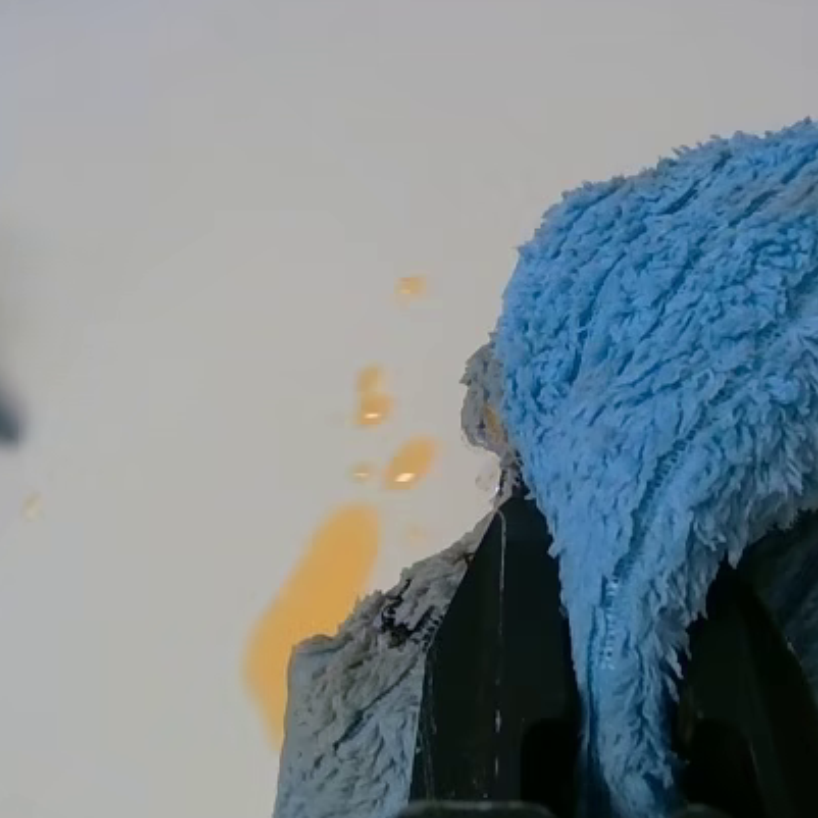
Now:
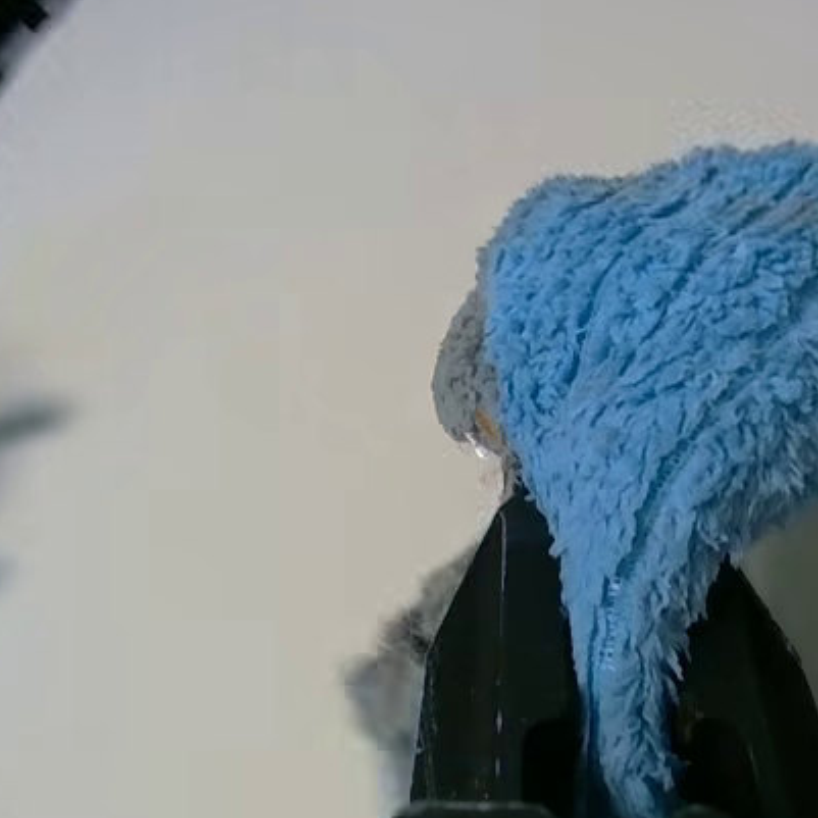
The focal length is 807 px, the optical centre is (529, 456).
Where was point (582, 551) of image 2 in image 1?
moved
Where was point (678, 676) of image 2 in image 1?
on the gripper
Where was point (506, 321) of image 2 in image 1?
moved
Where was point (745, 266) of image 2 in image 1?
moved
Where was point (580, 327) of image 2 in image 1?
moved
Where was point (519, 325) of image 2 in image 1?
moved
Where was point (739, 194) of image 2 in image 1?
moved
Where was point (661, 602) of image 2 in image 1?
moved
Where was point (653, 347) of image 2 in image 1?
moved
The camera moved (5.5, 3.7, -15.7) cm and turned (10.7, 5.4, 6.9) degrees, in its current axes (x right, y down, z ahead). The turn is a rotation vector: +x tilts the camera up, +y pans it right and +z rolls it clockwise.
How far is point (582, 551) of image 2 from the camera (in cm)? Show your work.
Match in image 1: it moved, so can't triangulate
Depth by eye ≈ 8.7 cm
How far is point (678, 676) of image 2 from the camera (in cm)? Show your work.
Match in image 1: it moves with the camera, so can't triangulate
Depth by eye ≈ 7.9 cm
